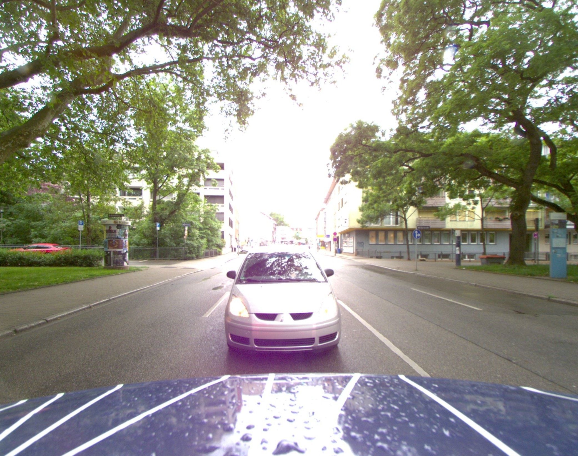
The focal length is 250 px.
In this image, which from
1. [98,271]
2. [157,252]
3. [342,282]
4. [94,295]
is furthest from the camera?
[157,252]

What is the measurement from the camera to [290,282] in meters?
4.30

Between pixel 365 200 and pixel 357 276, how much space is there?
16.7m

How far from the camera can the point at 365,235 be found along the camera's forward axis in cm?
3541

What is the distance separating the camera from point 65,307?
6206 mm

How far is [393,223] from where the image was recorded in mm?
35087

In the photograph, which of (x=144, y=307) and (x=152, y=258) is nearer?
(x=144, y=307)

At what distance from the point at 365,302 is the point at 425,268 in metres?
13.5

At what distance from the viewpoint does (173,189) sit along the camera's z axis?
29.6 meters

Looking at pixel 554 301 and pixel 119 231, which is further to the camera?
pixel 119 231

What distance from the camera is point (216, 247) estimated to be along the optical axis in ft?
124

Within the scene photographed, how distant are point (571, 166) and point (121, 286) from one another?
24726mm

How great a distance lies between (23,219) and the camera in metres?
23.1

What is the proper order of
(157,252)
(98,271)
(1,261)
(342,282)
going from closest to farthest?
1. (342,282)
2. (98,271)
3. (1,261)
4. (157,252)

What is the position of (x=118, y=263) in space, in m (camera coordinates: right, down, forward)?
(-9.44, 1.98, 13.22)

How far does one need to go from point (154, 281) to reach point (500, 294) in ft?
44.7

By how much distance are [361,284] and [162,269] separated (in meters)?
12.6

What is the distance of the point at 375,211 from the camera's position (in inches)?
957

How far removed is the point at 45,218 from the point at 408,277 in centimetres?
3706

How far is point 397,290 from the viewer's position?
31.2 ft

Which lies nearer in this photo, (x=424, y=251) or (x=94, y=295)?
(x=94, y=295)

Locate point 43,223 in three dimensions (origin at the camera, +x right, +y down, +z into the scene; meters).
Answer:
(-24.51, -0.48, 23.68)

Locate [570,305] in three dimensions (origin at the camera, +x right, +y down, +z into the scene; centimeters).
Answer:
(778, 220, 743)
